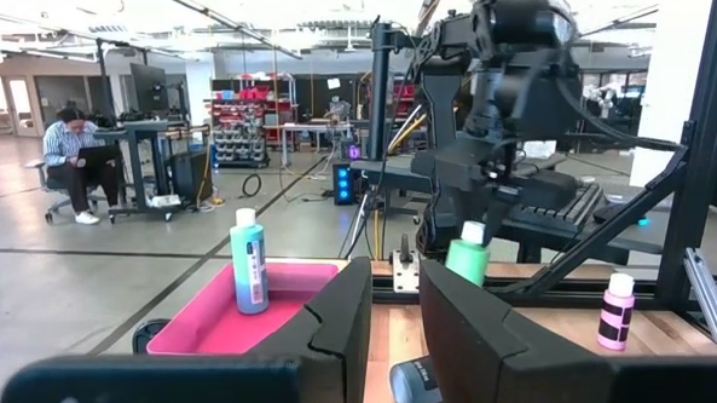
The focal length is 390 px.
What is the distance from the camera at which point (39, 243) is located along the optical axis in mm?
3162

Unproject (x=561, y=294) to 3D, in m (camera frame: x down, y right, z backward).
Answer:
(0.153, 0.334, -0.636)

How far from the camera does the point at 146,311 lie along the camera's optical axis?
2201 mm

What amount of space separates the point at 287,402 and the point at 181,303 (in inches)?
100.30

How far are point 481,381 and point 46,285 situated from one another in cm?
319.9

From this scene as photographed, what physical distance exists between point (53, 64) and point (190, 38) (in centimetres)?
173.4

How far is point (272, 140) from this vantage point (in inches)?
233.62

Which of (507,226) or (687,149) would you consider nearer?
(687,149)

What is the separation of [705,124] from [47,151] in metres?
4.519

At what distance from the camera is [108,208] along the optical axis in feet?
12.465

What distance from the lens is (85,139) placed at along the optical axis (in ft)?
12.042

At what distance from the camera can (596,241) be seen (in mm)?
605

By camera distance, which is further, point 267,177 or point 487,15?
point 267,177

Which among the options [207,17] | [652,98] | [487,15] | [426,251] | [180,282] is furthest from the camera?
[207,17]

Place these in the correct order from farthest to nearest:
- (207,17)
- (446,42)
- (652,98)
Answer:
1. (207,17)
2. (652,98)
3. (446,42)

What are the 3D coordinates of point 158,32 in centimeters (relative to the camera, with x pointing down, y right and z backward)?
(-216.7, -255.3, -500.5)

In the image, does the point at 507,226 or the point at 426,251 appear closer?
the point at 426,251

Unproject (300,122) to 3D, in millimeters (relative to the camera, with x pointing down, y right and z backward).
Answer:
(-1098, -809, -5494)

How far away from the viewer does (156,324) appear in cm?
52.5

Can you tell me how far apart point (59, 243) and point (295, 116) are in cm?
316.9

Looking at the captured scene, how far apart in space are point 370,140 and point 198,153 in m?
3.572

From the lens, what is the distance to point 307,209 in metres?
4.100

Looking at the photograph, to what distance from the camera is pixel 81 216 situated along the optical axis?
11.808ft
